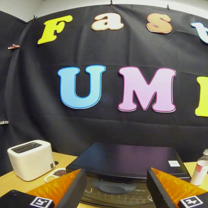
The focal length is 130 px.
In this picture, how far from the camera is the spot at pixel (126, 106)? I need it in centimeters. 80.9 centimeters
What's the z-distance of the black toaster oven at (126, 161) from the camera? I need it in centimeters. 34.9 centimeters
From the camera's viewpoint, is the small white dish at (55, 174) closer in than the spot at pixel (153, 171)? no
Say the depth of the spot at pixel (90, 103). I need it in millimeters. 848 millimeters
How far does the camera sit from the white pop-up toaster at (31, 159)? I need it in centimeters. 45.6 centimeters
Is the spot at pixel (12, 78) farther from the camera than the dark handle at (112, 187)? yes
